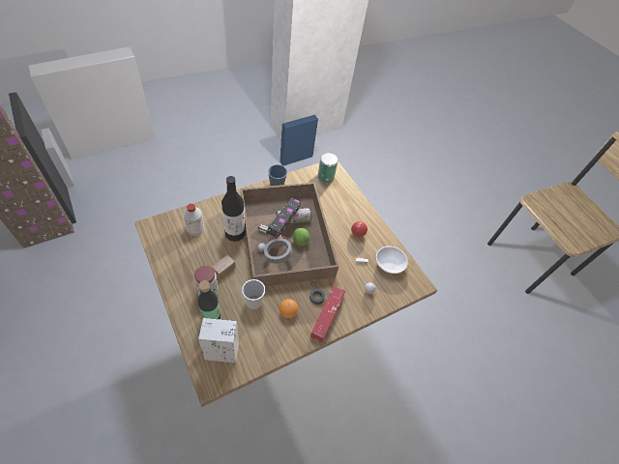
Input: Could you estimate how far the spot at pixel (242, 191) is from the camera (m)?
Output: 1.62 metres
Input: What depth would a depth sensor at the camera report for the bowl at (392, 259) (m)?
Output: 1.59 metres
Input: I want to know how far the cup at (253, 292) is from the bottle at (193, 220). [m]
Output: 0.34 metres
